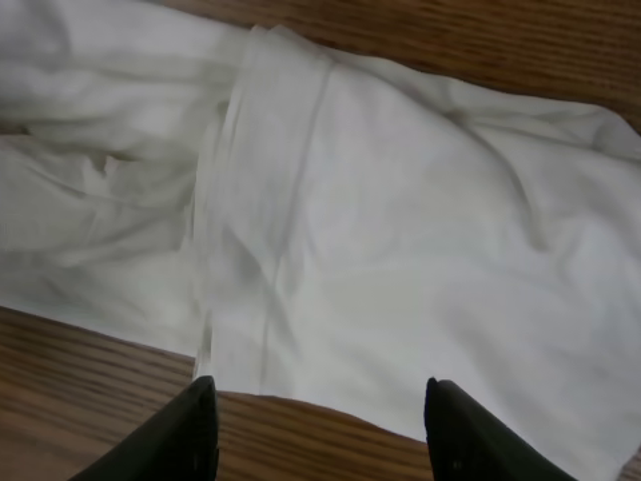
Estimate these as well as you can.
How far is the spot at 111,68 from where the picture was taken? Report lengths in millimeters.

About 200 millimeters.

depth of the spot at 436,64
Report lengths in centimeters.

About 17.3 centimeters.

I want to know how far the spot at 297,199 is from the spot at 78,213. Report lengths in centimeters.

About 12.4 centimeters.

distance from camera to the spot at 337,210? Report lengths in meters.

About 0.180 meters.

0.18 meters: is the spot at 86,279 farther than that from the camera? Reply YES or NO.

YES.

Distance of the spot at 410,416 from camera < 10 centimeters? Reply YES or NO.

NO.

